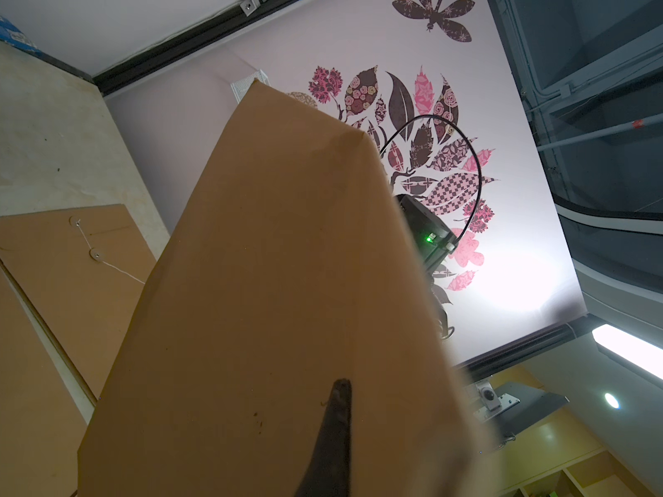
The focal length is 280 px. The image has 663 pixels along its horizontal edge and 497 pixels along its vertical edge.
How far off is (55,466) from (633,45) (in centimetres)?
290.9

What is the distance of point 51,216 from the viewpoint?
0.446 m

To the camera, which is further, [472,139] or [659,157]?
[659,157]

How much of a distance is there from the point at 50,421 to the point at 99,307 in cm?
15.2

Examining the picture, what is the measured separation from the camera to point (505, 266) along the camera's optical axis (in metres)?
0.728

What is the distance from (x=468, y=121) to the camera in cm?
67.9

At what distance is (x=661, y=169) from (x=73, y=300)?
10.848ft

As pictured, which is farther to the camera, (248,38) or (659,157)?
(659,157)

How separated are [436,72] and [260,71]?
1.445 ft

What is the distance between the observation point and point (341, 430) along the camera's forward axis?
0.233 feet

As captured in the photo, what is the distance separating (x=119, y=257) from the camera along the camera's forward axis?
529mm

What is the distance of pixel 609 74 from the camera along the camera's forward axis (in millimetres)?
1809

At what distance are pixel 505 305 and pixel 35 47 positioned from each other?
1171 mm

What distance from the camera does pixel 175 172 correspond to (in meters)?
0.736

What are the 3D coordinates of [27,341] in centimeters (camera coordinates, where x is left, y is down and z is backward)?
(36.4, 10.4, -36.2)

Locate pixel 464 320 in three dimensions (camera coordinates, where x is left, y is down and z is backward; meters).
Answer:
(-0.371, 0.187, -0.758)

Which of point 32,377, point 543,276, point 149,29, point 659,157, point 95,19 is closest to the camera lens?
point 32,377

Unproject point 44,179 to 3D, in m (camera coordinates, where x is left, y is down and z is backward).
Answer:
(0.446, -0.101, -0.459)

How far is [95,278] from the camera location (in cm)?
47.2

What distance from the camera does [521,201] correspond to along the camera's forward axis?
0.699 metres

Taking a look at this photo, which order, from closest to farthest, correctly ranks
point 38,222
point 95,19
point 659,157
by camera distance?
1. point 38,222
2. point 95,19
3. point 659,157

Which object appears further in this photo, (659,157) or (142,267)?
(659,157)

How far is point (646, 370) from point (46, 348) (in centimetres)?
102.5
